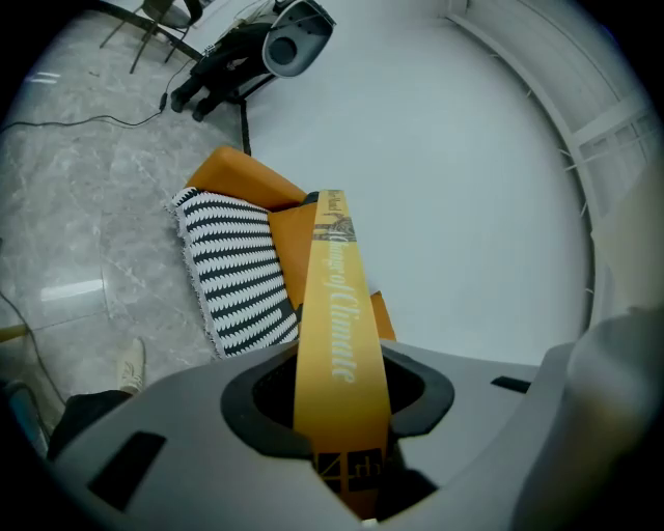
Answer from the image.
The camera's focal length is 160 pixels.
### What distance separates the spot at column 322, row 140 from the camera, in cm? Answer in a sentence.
Looking through the camera, the spot at column 322, row 140 is about 93.0 cm away.

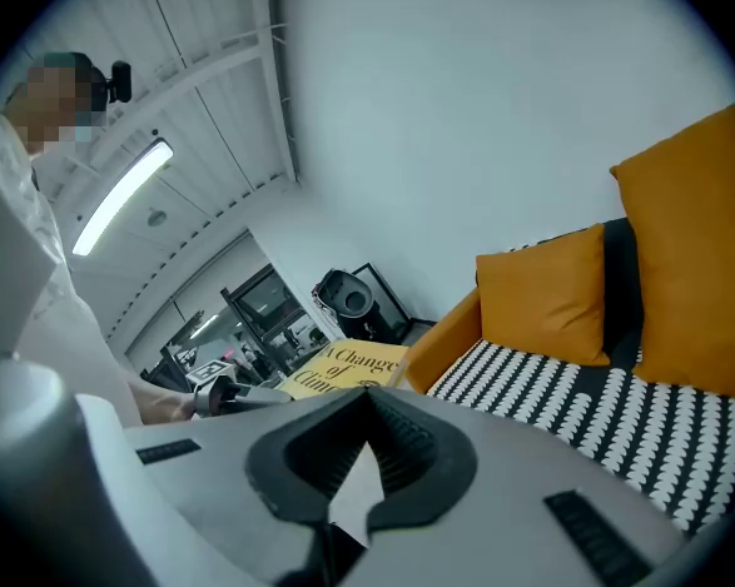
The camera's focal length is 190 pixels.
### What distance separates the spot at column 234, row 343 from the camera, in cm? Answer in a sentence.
Looking through the camera, the spot at column 234, row 343 is about 258.3 cm away.

